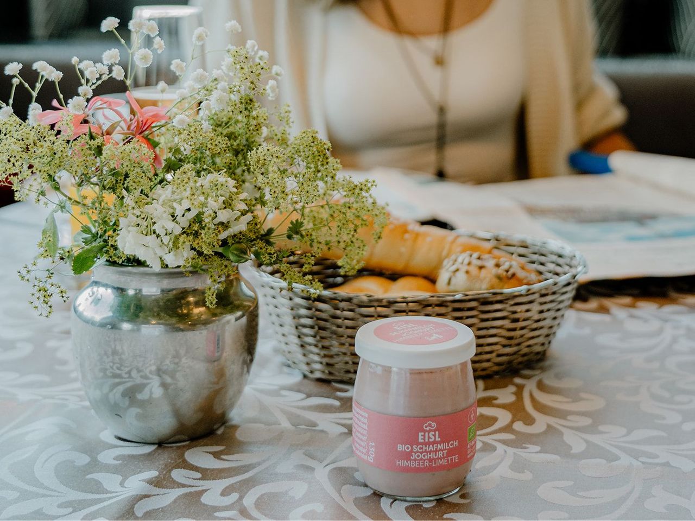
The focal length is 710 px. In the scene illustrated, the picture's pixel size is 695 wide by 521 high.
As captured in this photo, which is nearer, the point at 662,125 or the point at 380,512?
the point at 380,512

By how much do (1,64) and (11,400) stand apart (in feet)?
4.80

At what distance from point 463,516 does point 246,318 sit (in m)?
0.19

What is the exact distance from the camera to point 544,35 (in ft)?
4.87

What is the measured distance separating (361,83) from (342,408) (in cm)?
95

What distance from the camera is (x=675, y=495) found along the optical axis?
16.9 inches

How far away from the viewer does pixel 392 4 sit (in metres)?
1.40

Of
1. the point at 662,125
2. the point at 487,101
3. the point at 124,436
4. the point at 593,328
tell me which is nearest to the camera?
the point at 124,436

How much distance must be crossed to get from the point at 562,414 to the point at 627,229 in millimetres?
433

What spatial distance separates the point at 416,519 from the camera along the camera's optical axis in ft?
1.32

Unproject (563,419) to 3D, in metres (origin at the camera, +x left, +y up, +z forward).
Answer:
(-0.16, -0.12, 0.53)

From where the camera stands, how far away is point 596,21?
79.9 inches

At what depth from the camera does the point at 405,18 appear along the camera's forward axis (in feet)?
4.60

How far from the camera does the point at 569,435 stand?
0.50 meters

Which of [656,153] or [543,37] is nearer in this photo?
[543,37]

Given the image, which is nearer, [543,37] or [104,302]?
[104,302]

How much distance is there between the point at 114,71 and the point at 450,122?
1049 mm

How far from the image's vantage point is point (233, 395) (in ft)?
1.64

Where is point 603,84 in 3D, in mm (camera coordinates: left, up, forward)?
(-578, 396, 1604)

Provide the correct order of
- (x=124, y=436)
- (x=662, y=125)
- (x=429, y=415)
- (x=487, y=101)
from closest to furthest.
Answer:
1. (x=429, y=415)
2. (x=124, y=436)
3. (x=487, y=101)
4. (x=662, y=125)

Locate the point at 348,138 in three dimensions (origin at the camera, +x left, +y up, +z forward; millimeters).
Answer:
(-3, 252, 1464)

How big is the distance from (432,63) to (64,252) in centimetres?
109

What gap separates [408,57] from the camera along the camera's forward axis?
1.40 metres
